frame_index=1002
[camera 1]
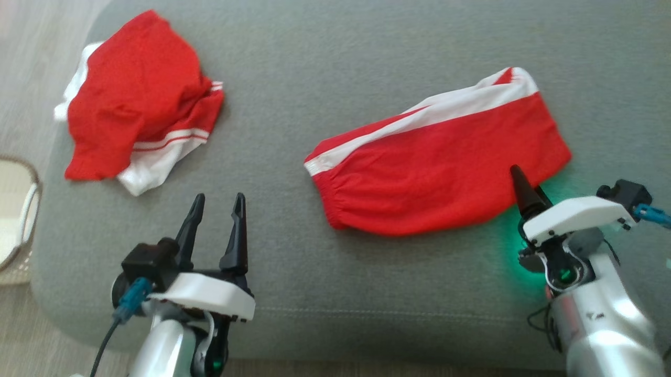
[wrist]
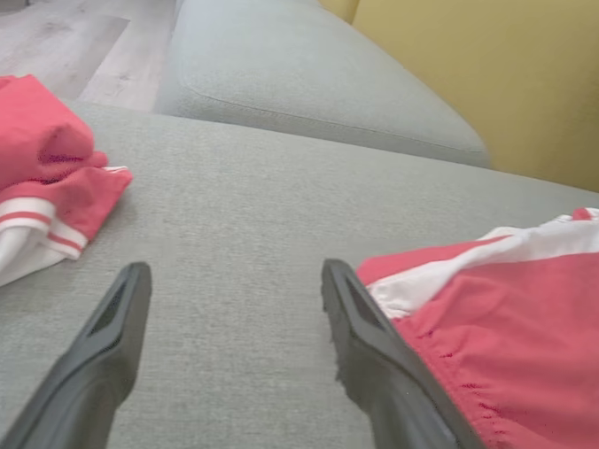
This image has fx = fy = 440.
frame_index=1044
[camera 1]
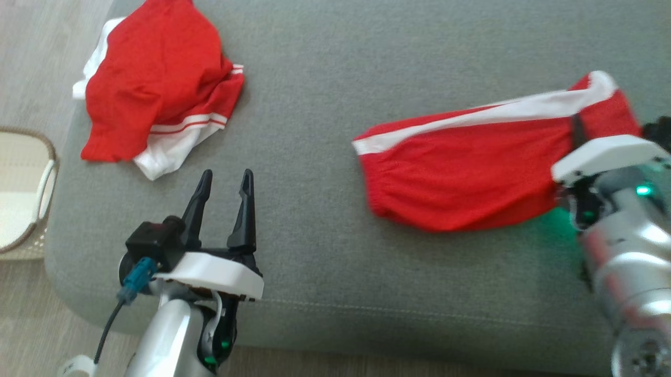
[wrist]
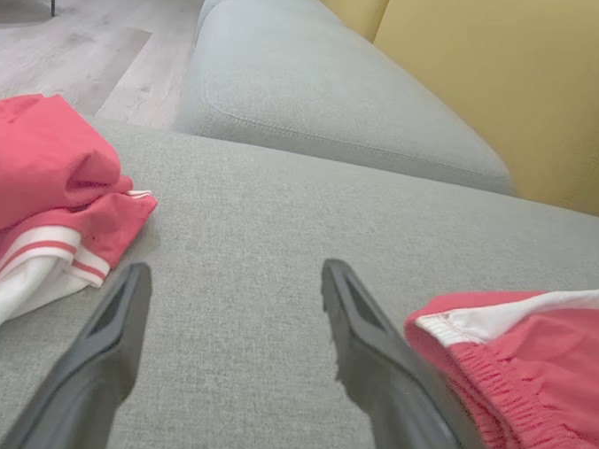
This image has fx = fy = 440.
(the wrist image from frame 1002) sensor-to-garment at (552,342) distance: 9.4 inches.
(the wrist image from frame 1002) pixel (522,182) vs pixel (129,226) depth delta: 10.3 inches.
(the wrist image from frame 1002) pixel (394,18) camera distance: 47.8 inches.
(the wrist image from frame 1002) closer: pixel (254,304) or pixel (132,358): Pixel (132,358).
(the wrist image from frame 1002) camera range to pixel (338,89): 27.8 inches.
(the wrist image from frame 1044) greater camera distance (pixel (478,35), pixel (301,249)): Pixel (478,35).
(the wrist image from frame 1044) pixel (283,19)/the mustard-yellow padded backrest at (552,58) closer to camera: The mustard-yellow padded backrest at (552,58).
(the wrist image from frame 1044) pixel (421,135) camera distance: 28.0 inches.
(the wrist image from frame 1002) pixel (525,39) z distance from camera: 30.7 inches.
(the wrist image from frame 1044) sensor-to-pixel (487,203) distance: 19.0 inches.
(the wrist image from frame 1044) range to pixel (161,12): 93.7 inches.
